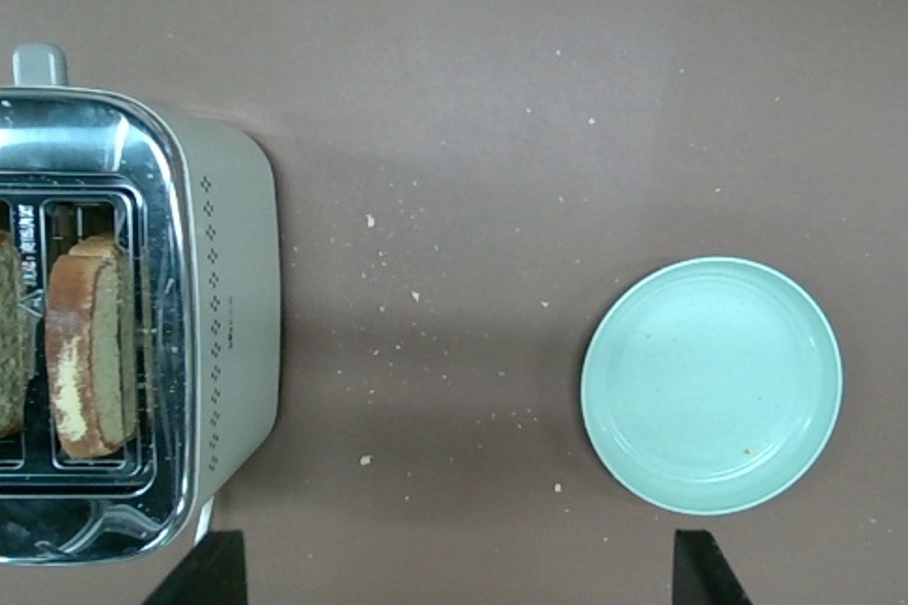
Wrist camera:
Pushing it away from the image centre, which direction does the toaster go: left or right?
Left

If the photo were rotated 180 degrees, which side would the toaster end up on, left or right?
Right

